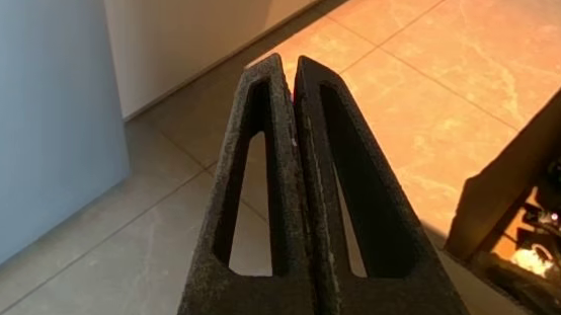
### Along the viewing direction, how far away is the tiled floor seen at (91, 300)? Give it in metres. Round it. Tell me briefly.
1.2 meters, roughly.

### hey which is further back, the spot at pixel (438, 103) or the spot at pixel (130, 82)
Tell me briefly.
The spot at pixel (438, 103) is more distant.

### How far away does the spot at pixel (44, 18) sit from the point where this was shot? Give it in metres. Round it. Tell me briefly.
The camera is 0.9 meters from the spot at pixel (44, 18).

